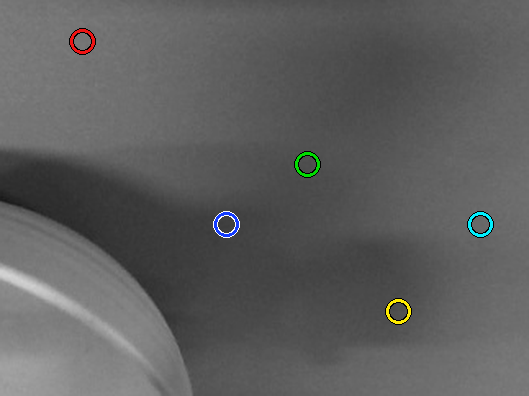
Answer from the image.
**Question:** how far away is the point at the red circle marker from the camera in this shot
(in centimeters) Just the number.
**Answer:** 16.0

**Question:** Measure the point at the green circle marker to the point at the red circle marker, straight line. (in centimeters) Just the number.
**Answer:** 6.6

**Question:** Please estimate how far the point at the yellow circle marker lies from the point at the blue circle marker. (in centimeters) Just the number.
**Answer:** 6.3

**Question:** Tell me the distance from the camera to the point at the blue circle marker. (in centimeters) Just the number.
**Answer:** 18.6

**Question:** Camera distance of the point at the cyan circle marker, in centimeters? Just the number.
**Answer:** 18.6

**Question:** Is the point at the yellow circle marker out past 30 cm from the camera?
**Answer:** No

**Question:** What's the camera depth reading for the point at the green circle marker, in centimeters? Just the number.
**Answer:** 17.6

